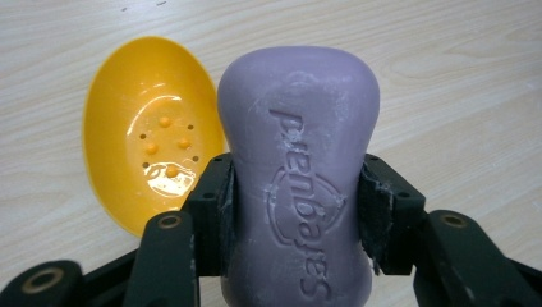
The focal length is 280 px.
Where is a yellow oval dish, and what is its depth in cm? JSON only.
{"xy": [152, 137], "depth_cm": 18.5}
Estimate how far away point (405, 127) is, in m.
0.24
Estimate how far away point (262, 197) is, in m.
0.07
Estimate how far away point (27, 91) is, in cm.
21.0
